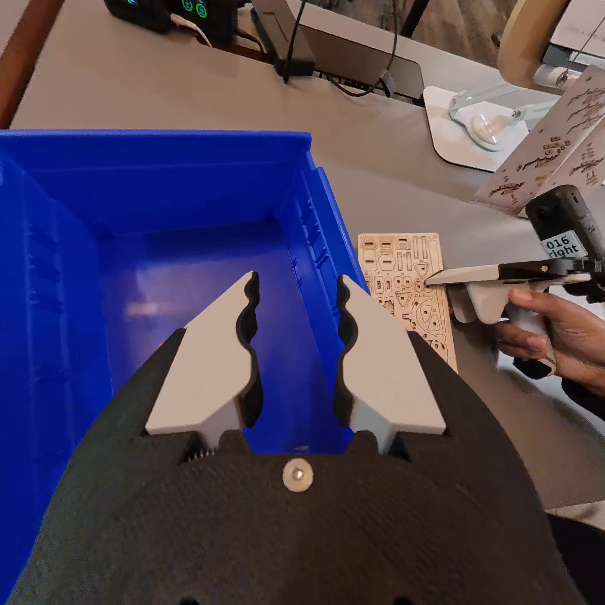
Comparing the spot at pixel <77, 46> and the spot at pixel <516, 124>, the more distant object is the spot at pixel <516, 124>.
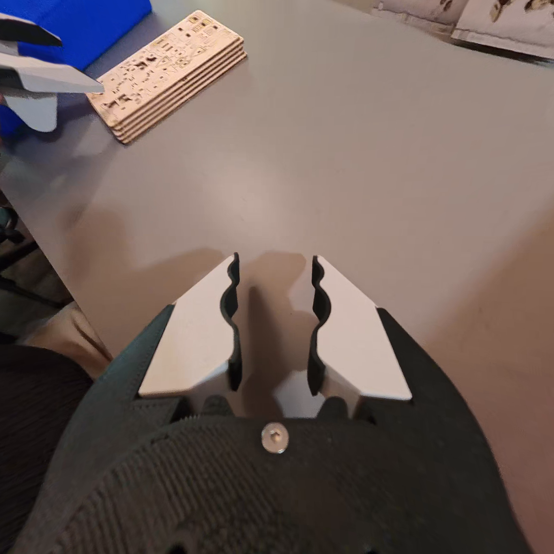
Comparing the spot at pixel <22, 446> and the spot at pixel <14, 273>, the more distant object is the spot at pixel <14, 273>.
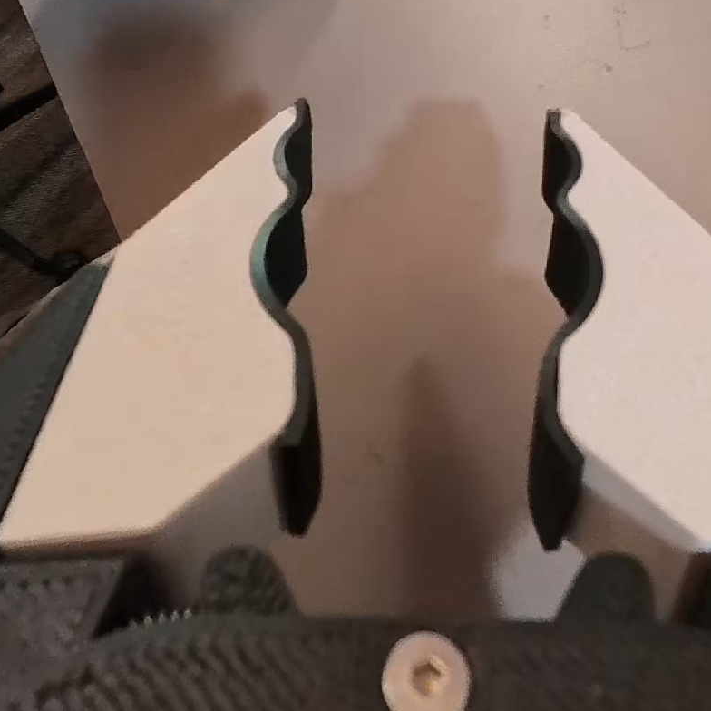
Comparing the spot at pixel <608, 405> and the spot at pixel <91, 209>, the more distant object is the spot at pixel <91, 209>.
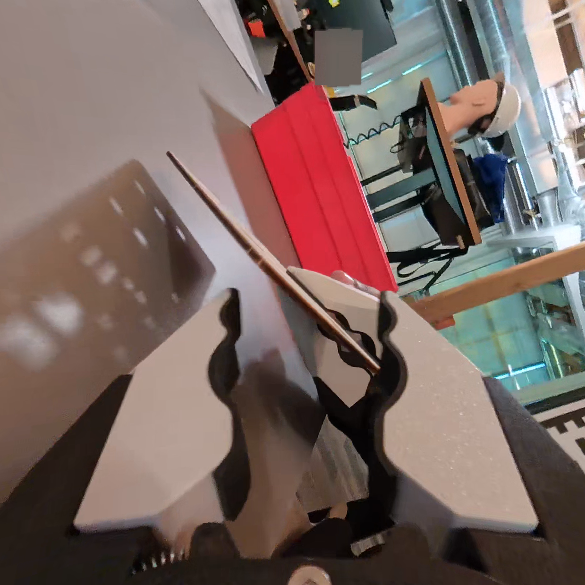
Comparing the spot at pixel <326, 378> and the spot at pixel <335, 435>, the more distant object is the spot at pixel <335, 435>.
